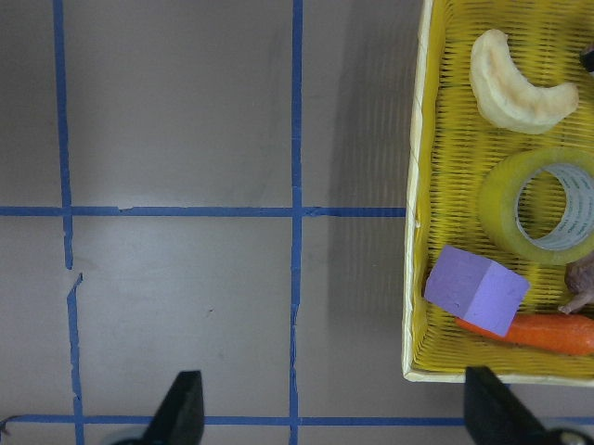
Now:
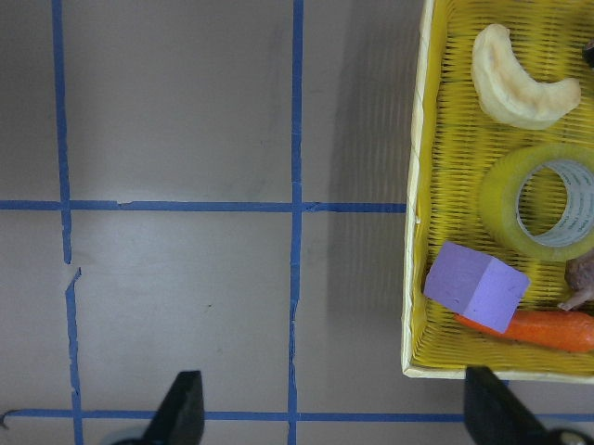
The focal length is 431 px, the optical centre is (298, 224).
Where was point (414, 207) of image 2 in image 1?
[414, 211]
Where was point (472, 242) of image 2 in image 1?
[472, 246]
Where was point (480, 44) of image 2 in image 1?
[478, 50]
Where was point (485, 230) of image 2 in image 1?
[485, 234]
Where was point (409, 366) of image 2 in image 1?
[410, 370]
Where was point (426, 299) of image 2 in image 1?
[426, 303]
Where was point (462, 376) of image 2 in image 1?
[463, 380]
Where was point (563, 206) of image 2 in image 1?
[562, 209]
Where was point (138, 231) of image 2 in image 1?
[139, 236]
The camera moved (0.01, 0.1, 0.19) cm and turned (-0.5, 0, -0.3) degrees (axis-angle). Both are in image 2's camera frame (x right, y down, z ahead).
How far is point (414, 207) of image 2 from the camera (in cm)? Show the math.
In image 1: (414, 211)
Lens distortion: small
With the camera's turn undone = (414, 211) rotated by (0.5, 0, 0.3) degrees = (414, 208)
Disparity in y = 208 - 207 = 1 px, too small to triangulate
Depth: about 38.3 cm
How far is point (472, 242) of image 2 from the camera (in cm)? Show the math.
In image 1: (472, 246)
Lens distortion: small
With the camera's turn undone = (472, 246) rotated by (0.5, 0, 0.3) degrees = (472, 243)
Disparity in y = 243 - 242 = 1 px, too small to triangulate
Depth: about 45.3 cm
